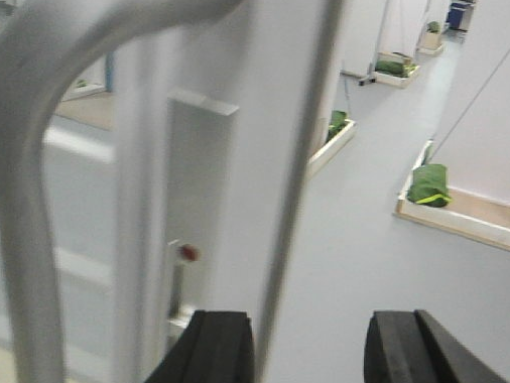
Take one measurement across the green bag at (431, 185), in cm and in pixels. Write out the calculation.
Physical size ≈ 16.6 cm
Opposite edges: (411, 185), (445, 185)
Size in pixels = 445 − 411 = 34 px
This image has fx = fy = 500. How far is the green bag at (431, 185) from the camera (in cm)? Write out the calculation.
Distance from the camera = focal length × physical size ÷ size in pixels = 500 × 16.6 ÷ 34 = 244.1 cm
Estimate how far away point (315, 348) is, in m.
1.56
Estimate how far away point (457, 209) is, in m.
2.63
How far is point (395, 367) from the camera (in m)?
0.10
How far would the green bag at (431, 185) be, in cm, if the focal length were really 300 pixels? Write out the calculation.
Distance from the camera = focal length × physical size ÷ size in pixels = 300 × 16.6 ÷ 34 = 146.5 cm
